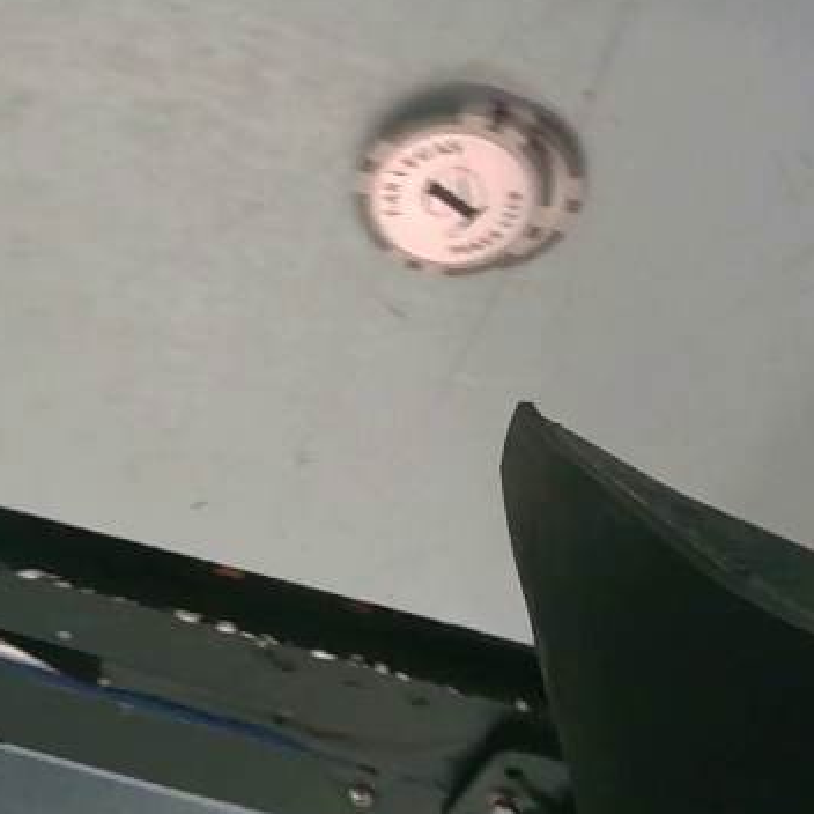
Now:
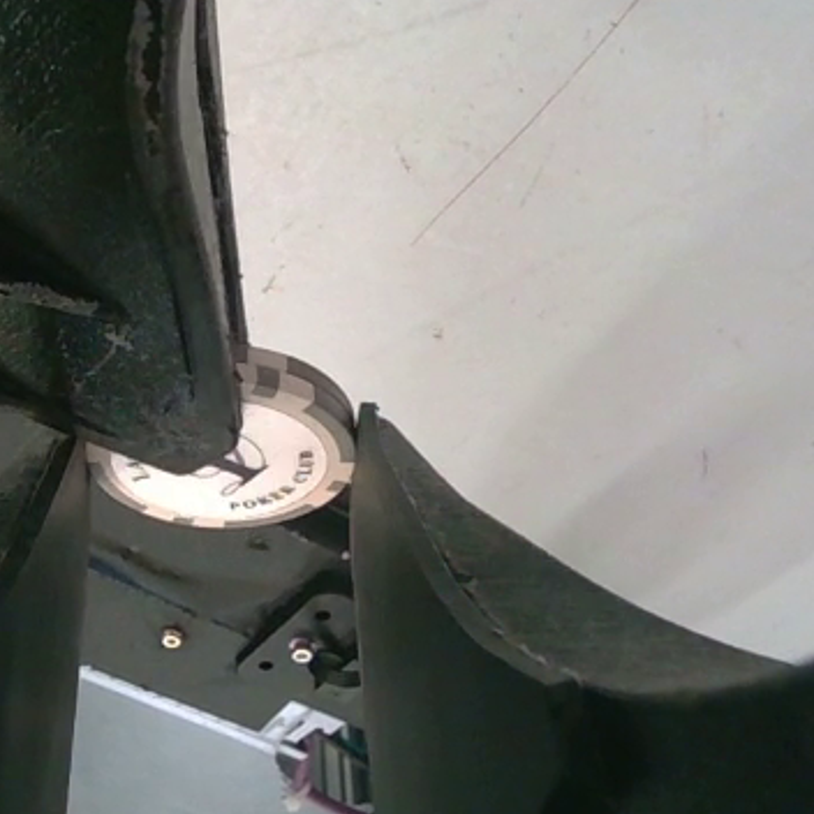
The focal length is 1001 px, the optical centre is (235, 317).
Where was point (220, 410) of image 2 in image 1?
moved
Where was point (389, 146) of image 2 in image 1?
[367, 296]
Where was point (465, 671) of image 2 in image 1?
on the gripper
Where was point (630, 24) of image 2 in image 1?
[612, 87]
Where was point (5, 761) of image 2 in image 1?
on the gripper
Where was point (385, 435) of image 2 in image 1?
on the gripper
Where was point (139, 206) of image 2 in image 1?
moved
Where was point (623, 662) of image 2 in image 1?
on the gripper
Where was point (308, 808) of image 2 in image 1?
out of view
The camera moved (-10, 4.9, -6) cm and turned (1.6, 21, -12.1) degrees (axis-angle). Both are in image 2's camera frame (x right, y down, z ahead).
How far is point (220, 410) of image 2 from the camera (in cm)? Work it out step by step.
Same point in image 1: it moved, so can't triangulate
Estimated depth ~ 12.7 cm
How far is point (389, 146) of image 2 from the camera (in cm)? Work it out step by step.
Same point in image 1: (367, 296)
Lens distortion: small
With the camera's turn undone = (367, 296) rotated by (-1.6, -21, 12.1) degrees = (-4, 313)
Disparity in x = -4 - 389 = -393 px
Pixels from centre = -4 - 235 = -239 px
Depth = (focal length * move right - pixels from centre * move ahead) / disparity = (1001 * (-10) - (-239) * (-6)) / (-393) = (-10010 - 1434) / (-393) = -11444 / (-393) = 29.1 cm
